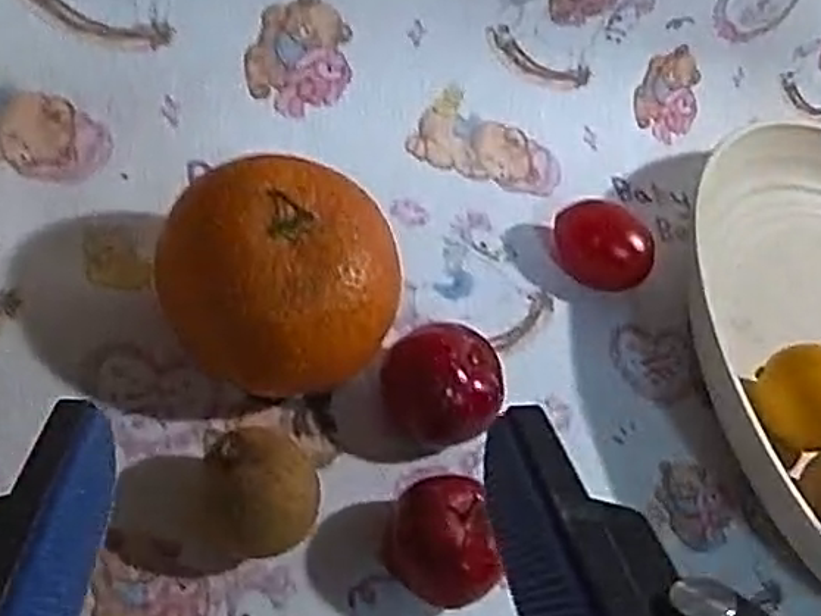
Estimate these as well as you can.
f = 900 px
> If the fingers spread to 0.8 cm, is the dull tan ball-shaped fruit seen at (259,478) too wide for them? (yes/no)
yes
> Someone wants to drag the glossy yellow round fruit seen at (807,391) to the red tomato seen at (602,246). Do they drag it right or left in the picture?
left
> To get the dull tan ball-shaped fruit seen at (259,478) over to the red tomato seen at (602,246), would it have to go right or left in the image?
right
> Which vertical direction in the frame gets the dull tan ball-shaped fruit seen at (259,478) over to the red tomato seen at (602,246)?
up
